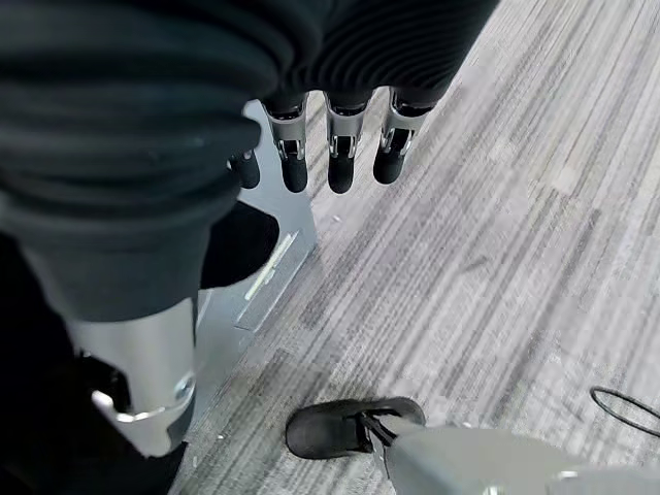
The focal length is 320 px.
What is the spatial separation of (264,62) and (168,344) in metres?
0.059

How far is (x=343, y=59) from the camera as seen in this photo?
0.255ft

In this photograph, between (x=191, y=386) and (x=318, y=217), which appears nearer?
(x=191, y=386)

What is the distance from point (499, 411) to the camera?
45.8cm

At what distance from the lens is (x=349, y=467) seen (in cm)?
44.8

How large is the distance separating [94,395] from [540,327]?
0.571 meters

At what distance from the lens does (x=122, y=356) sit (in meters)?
0.070

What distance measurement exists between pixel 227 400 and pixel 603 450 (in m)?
0.525

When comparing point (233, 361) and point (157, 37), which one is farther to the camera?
point (233, 361)

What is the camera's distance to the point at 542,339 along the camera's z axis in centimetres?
48.2

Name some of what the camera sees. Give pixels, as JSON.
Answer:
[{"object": "dark laundry", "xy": [237, 241]}]

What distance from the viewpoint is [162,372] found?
7.7 centimetres

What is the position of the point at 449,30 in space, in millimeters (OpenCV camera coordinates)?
(31, -53, 74)

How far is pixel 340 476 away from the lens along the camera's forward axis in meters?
0.445

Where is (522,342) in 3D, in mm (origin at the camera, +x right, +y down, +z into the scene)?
(308, 118, 481)

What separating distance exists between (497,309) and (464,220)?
149 millimetres

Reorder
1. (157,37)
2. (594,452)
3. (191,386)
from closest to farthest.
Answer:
(157,37) → (191,386) → (594,452)

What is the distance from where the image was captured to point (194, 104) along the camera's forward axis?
0.047m
